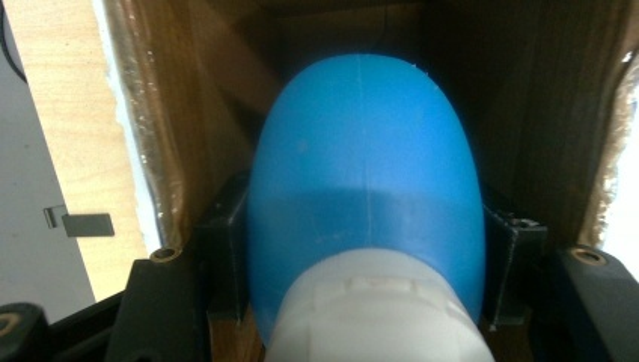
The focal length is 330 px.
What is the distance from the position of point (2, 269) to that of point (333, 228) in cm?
158.9

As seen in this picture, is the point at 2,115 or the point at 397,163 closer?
the point at 397,163

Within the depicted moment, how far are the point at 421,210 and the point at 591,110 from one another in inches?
1.66

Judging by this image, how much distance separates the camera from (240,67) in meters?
0.127

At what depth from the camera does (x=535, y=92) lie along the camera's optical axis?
0.293 ft

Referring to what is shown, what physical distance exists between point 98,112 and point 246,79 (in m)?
0.190

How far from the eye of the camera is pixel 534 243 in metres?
0.071

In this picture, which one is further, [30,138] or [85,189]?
[30,138]

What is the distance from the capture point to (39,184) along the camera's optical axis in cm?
103.7

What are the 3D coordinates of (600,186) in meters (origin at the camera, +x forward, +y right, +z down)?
(0.068, 0.059, 0.001)

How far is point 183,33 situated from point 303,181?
0.050 metres

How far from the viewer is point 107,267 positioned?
0.992ft

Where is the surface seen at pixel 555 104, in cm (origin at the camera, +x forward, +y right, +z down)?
(8.1, 5.9, -1.9)

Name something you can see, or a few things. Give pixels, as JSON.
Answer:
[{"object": "white cap", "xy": [376, 312]}]

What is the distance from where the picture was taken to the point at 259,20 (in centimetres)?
15.9

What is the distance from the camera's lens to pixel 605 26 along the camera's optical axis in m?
0.065

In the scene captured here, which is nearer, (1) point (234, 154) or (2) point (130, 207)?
(1) point (234, 154)

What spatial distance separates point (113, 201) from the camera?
0.918ft
